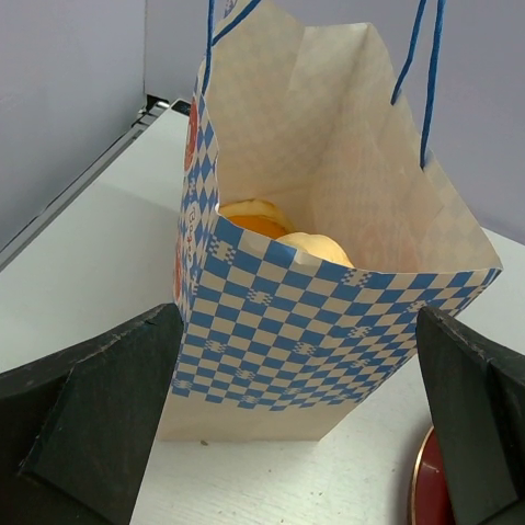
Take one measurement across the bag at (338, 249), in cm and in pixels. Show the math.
Physical size ≈ 36.6 cm
Opposite edges: (321, 437), (360, 24)
Size in pixels = √((360 - 321)² + (437 - 24)²) = 415 px
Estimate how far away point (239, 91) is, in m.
0.388
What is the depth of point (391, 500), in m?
0.403
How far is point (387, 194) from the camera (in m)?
0.326
